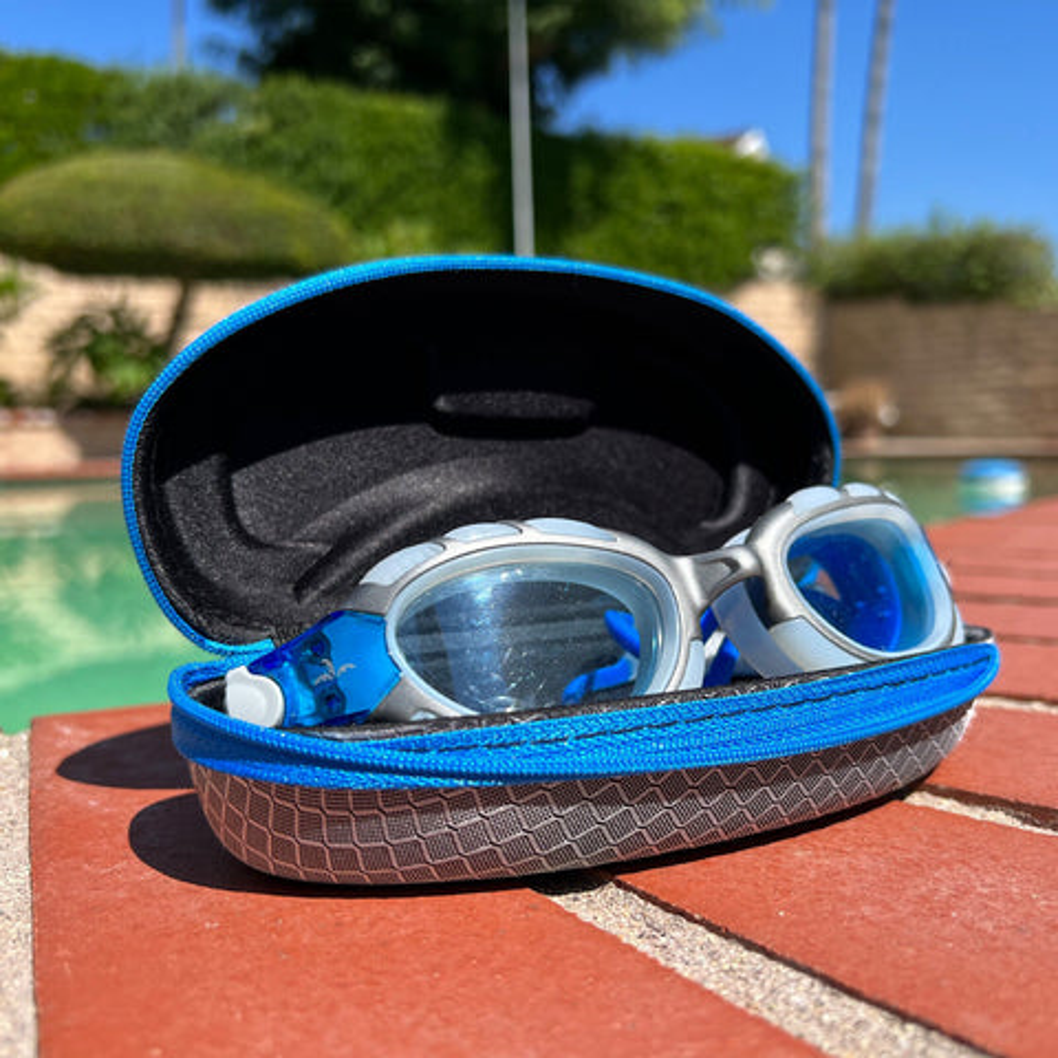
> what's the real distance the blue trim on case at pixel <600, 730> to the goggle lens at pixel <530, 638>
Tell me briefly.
~4.4 cm
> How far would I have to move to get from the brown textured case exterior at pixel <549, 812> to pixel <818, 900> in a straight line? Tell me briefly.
5.7 cm
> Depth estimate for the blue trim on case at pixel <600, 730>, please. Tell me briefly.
I'd say 33.2 cm.
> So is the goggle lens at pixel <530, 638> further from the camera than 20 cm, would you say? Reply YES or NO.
YES
